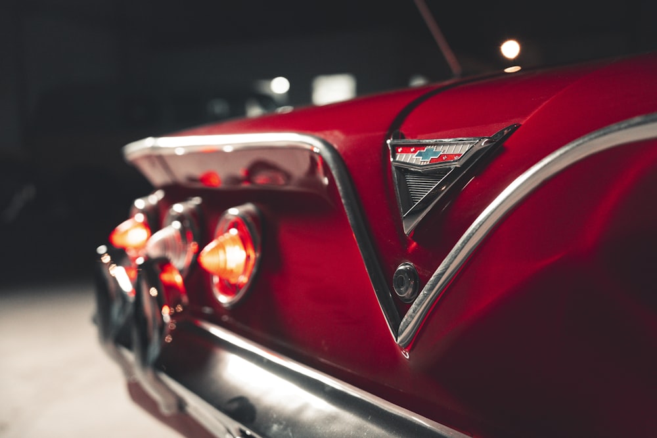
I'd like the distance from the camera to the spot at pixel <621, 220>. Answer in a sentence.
The spot at pixel <621, 220> appears at a camera distance of 750 millimetres.
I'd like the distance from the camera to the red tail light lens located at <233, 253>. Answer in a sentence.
The red tail light lens located at <233, 253> appears at a camera distance of 1067 millimetres.
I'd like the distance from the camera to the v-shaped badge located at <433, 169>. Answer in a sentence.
The v-shaped badge located at <433, 169> appears at a camera distance of 843 millimetres.
